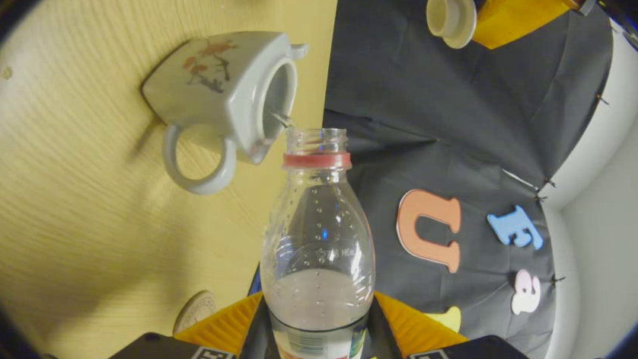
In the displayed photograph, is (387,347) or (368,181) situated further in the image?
(368,181)

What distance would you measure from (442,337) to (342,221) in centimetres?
7.4

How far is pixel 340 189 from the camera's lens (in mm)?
107

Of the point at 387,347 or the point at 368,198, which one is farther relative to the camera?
the point at 368,198

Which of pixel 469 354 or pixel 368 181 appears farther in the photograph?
pixel 368 181

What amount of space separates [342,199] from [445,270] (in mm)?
734

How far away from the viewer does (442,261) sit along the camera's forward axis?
0.661 m

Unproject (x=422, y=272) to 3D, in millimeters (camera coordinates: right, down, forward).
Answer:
(316, 309, 661)

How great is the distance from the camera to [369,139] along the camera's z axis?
0.799 m

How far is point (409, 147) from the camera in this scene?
0.778 m

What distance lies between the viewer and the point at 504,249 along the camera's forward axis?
0.638 m

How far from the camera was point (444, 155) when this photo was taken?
30.08 inches

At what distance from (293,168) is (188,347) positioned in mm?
92

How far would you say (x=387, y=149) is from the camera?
78.7 centimetres

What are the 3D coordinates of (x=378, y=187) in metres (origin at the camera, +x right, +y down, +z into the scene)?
(0.182, 0.023, 0.748)

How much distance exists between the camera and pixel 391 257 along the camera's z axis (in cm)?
68.0
